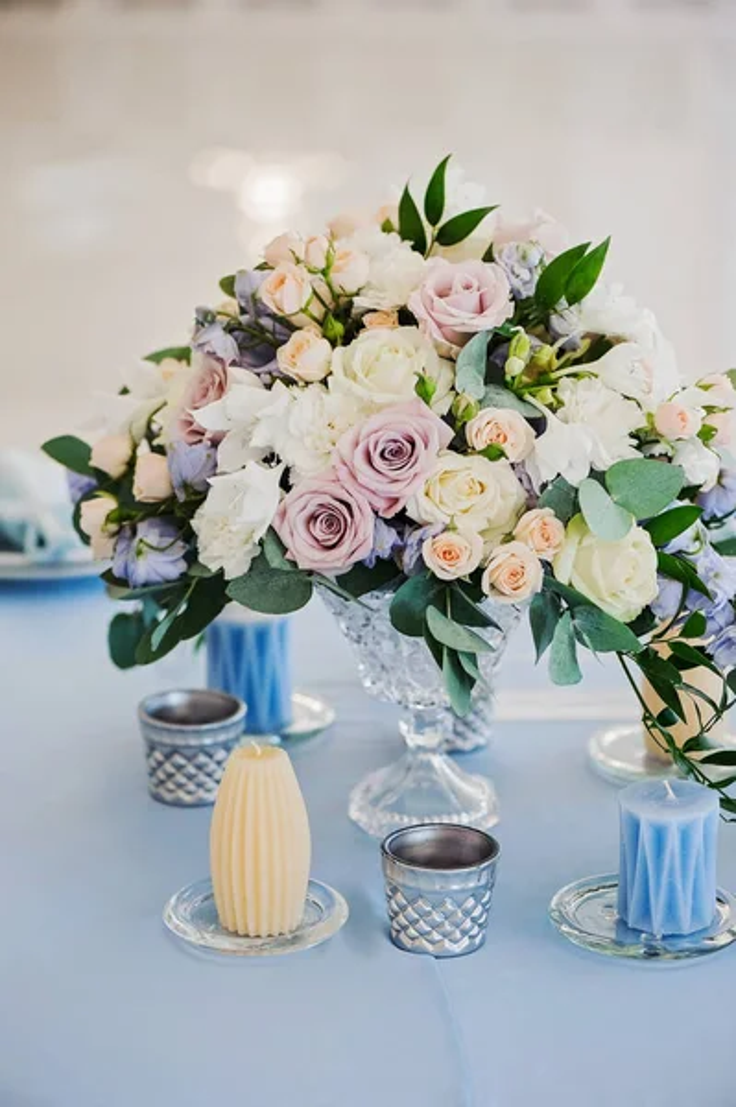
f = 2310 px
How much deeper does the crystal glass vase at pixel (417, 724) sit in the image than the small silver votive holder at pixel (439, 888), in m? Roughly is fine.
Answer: 0.3 m.
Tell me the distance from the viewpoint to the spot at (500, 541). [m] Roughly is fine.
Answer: 1.4 m.
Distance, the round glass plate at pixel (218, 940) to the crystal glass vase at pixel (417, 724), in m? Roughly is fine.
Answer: 0.3 m.
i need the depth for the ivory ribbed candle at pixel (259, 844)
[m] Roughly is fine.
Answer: 1.4 m.
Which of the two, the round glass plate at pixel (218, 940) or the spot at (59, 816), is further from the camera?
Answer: The spot at (59, 816).
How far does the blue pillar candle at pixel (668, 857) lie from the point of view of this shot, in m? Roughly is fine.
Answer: 1.4 m.
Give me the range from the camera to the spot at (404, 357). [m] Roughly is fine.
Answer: 1.4 m.
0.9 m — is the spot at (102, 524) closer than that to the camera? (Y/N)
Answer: N.
